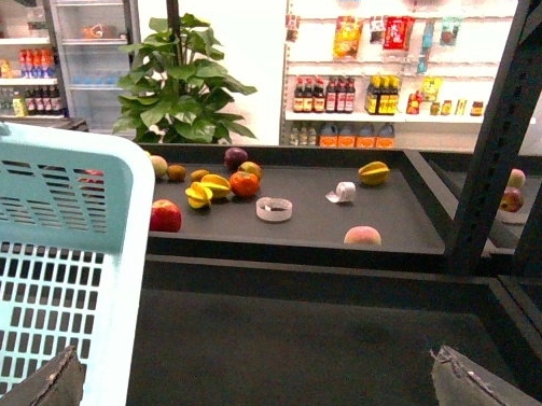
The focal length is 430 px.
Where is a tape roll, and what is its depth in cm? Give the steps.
Pixel: (271, 209)
Edges: (256, 209), (291, 209)
Size in pixels = 291 - 256 = 35 px
Real size: about 9.1 cm
Distance from the camera = focal length * real size / size in pixels = 430 * 9.1 / 35 = 111.8 cm
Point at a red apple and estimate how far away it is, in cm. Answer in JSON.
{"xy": [165, 214], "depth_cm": 103.3}
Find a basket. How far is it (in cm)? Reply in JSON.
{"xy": [8, 233], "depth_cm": 47.5}
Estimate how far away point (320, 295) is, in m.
0.807
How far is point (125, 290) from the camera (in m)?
0.308
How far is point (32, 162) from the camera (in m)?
0.336
